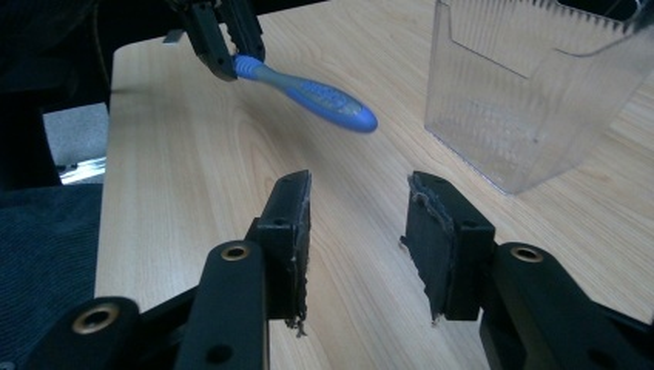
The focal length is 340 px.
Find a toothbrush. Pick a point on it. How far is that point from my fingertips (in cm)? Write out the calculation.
Where the fingertips would meet: pixel (353, 204), depth ≈ 11.2 cm
Toothbrush: pixel (321, 97), depth ≈ 12.3 cm
Ahead = object depth - fingertip depth = 12.3 - 11.2 = 1.1 cm
Right of the fingertips ≈ -1.1 cm
Down from the fingertips ≈ -3.8 cm
Distance = √(ahead² + right² + down²) = √(1.1² + (-1.1)² + (-3.8)²) = 4.1 cm
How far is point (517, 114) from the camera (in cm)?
20.3
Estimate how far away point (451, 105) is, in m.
0.253
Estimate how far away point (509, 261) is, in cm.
6.7
